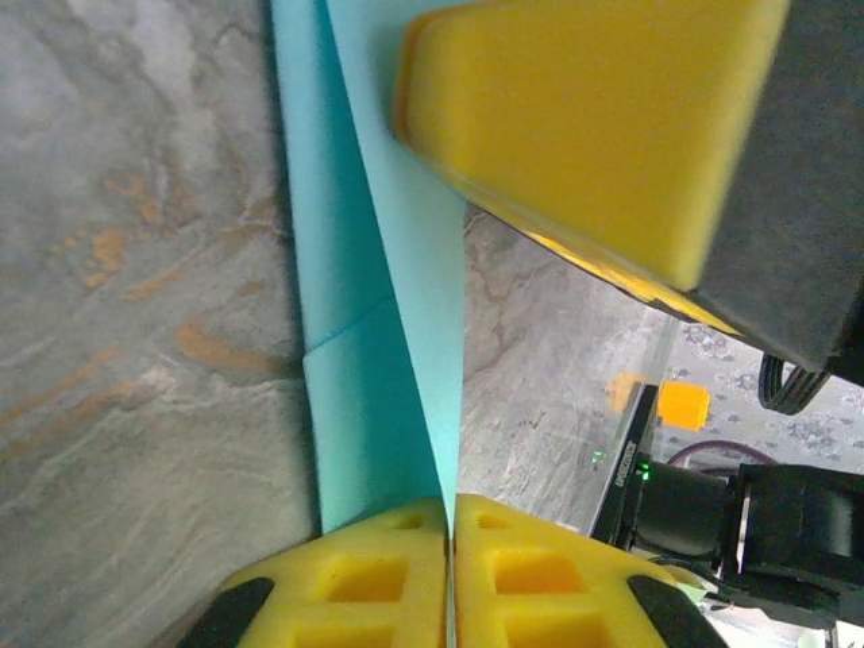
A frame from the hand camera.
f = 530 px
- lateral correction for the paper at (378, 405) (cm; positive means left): +1
